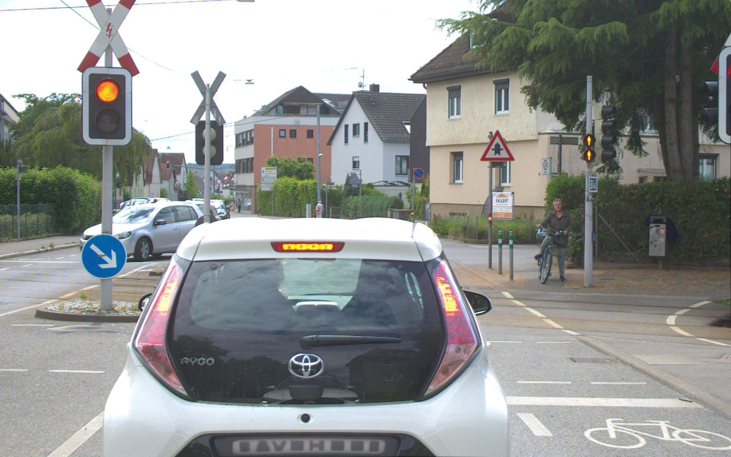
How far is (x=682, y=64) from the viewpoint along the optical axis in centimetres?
2789

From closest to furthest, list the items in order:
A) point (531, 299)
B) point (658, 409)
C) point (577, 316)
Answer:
point (658, 409)
point (577, 316)
point (531, 299)

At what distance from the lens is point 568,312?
20779mm

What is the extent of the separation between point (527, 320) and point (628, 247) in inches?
381

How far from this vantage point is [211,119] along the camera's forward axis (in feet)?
97.7

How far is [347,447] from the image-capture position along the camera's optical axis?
16.2 feet

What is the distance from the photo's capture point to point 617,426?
372 inches

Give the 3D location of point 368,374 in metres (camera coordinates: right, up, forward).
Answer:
(0.02, -0.57, 4.97)

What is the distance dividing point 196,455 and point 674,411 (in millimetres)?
6151

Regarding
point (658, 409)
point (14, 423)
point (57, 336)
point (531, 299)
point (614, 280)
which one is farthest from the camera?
point (614, 280)

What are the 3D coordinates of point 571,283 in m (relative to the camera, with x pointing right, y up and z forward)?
(4.12, -1.18, 25.80)

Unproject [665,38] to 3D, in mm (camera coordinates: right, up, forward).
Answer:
(6477, 3940, 27949)

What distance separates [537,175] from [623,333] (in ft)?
111

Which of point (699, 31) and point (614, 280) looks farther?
point (614, 280)

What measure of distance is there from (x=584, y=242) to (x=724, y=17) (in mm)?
6115

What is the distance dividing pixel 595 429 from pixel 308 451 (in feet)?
15.7

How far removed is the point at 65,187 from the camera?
179 ft

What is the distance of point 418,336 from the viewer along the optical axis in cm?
502

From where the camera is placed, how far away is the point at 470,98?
5610 centimetres

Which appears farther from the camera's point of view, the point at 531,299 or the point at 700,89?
the point at 700,89

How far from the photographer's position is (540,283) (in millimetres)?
25997

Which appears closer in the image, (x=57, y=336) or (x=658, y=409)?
(x=658, y=409)

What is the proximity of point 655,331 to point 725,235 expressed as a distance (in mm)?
9830
